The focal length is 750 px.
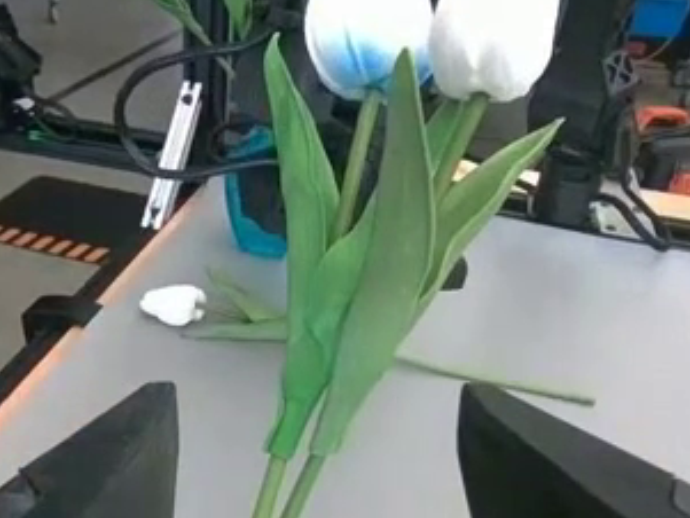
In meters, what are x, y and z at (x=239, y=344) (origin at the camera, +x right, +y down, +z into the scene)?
(-0.078, 0.063, 0.532)

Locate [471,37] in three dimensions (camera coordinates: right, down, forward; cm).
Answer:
(2.9, -5.2, 18.1)

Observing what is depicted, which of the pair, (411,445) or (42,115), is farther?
(42,115)

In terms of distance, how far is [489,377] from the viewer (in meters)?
0.536

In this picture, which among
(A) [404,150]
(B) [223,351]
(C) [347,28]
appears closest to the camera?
(A) [404,150]

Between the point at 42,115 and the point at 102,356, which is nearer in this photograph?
the point at 102,356

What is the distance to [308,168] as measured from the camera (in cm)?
19.8

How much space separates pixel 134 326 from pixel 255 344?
0.092 meters

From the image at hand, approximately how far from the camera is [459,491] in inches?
17.21

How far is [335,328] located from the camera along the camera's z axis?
193 millimetres

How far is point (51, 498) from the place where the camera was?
0.211 ft

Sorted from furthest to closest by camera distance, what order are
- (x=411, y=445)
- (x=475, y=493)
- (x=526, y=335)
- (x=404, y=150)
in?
(x=526, y=335), (x=411, y=445), (x=404, y=150), (x=475, y=493)

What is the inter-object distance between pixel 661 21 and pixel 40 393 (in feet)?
12.927

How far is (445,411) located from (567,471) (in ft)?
1.401

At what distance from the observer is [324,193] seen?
0.196 meters

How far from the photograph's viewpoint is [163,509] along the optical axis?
3.58 inches

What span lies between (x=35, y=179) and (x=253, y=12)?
89.10 inches

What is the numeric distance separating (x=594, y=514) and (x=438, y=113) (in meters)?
0.137

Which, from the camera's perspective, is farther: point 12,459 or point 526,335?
point 526,335

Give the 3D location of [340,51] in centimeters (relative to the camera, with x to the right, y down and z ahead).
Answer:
(-0.2, -5.6, 20.3)

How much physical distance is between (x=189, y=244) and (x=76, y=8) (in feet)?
11.442

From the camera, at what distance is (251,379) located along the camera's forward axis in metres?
0.500

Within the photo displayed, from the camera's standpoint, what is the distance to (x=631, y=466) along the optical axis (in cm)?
8.1
